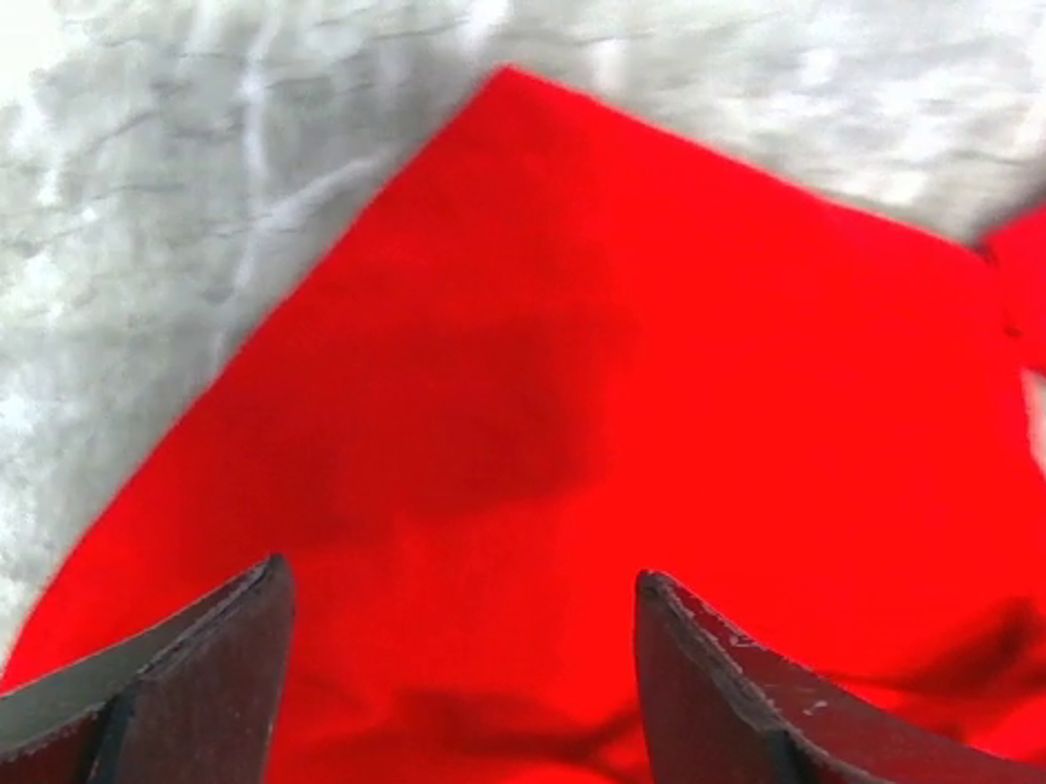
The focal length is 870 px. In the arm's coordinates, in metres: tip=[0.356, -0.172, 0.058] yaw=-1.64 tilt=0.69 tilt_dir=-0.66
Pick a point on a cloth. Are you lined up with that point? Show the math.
Cloth: at (595, 355)
Going straight down, the gripper lands at: (388, 508)
Gap right in the picture: about 0.049 m
Gap up in the picture: about 0.029 m
Picture right, in the arm's axes = (cos(yaw), sin(yaw)) = (cos(-1.64), sin(-1.64)) = (-0.069, -0.998)
Picture up, in the arm's axes = (-sin(yaw), cos(yaw)) = (0.998, -0.069)
Move = gap right * picture right + gap up * picture up = 0.049 * (-0.069, -0.998) + 0.029 * (0.998, -0.069) = (0.026, -0.051) m
Goal = tip + move = (0.356, -0.172) + (0.026, -0.051) = (0.382, -0.223) m
Length of the move = sqrt(0.026^2 + (-0.051)^2) = 0.057 m
Lined up (within 0.02 m)? 0.057 >= 0.02, so no
